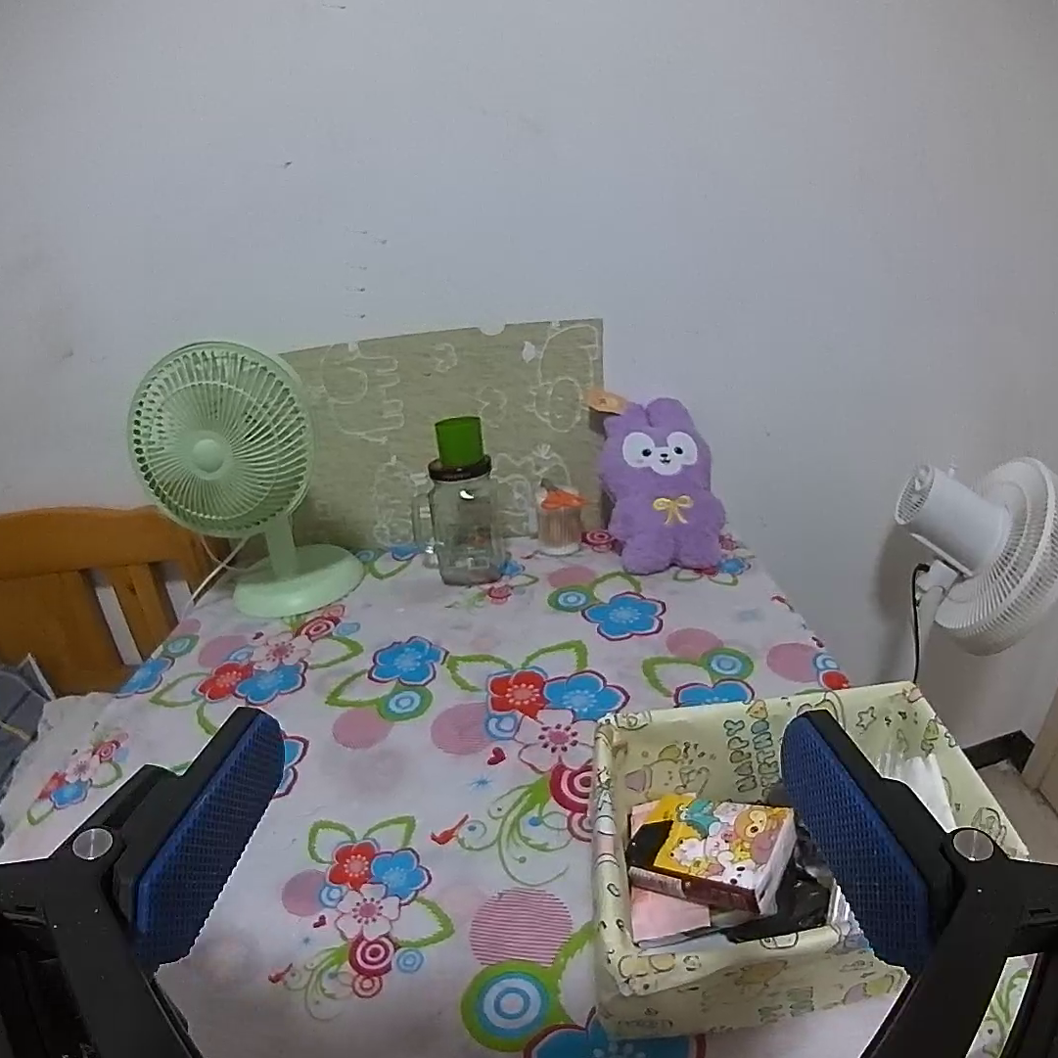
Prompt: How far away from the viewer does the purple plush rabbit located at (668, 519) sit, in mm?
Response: 666

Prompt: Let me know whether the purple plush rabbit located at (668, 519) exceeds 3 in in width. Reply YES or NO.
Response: YES.

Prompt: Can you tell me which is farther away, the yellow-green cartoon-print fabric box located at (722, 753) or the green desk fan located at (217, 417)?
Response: green desk fan

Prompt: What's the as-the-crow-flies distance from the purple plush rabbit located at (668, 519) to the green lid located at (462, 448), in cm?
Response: 24.2

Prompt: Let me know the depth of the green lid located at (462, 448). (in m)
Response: 0.649

